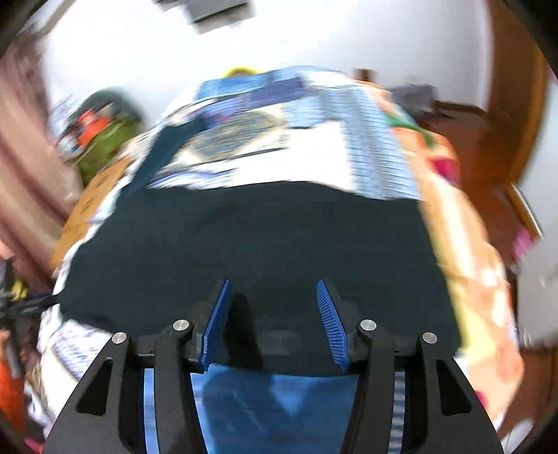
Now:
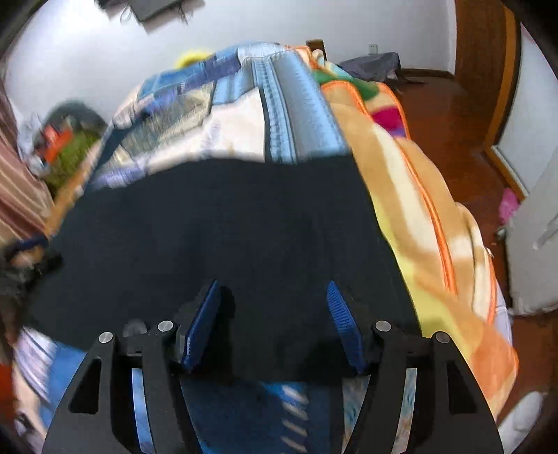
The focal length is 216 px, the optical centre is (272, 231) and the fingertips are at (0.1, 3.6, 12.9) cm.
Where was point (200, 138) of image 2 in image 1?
[283, 158]
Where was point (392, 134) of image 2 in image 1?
[448, 182]
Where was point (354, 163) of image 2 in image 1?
[422, 206]
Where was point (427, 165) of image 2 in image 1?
[471, 210]
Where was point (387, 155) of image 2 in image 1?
[446, 201]
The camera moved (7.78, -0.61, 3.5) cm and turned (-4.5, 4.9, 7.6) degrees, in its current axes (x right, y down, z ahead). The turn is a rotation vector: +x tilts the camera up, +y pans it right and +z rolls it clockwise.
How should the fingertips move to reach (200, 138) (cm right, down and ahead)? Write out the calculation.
Match in image 1: (283, 158)
Lens distortion: too large to triangulate
Depth by eye ~ 25.3 cm
Right of the camera ~ -9.5 cm
Down from the camera ~ -12.2 cm
Offset = (right, down, depth) - fingertips = (-9.5, -12.2, 25.3) - (0.1, 3.6, 12.9) = (-9.6, -15.8, 12.4) cm
Would the fingertips close on that exact spot? no
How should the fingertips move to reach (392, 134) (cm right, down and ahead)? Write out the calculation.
Match in image 1: (448, 182)
Lens distortion: too large to triangulate
Depth by eye ~ 23.5 cm
Right of the camera ~ 16.0 cm
Down from the camera ~ -12.9 cm
Offset = (right, down, depth) - fingertips = (16.0, -12.9, 23.5) - (0.1, 3.6, 12.9) = (15.9, -16.5, 10.6) cm
Would the fingertips close on that exact spot? no
